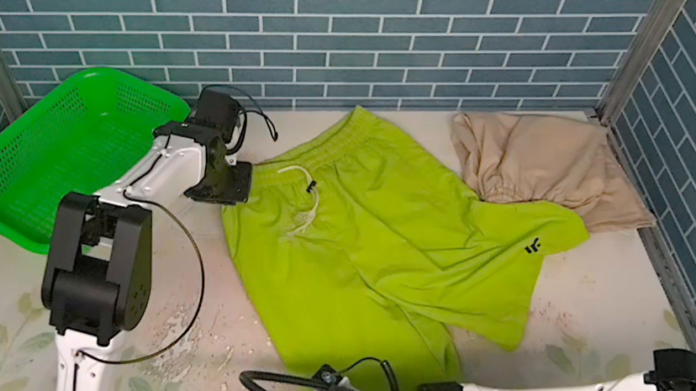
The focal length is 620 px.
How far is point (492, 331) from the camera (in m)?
0.933
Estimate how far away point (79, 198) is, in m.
0.628
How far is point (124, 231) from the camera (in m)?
0.603
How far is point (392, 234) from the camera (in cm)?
103.6
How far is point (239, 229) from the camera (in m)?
1.028
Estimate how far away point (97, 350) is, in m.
0.617
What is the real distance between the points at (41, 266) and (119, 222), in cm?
49.7
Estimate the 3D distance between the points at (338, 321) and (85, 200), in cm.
46.1
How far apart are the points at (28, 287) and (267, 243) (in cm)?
39.1
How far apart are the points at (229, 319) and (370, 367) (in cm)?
30.2
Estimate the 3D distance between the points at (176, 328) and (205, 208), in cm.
21.4
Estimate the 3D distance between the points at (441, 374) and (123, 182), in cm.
51.6
